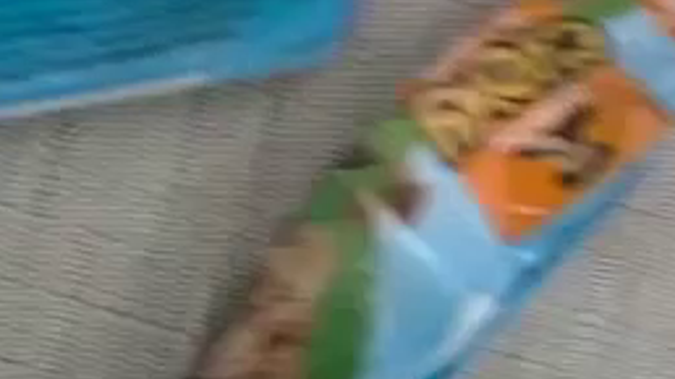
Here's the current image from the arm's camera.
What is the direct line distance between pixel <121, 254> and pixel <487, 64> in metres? 0.074
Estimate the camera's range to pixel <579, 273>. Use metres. 0.188
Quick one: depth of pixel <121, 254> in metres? 0.154
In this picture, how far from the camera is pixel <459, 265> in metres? 0.152
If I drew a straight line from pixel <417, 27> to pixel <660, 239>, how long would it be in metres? 0.071
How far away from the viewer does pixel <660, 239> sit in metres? 0.195
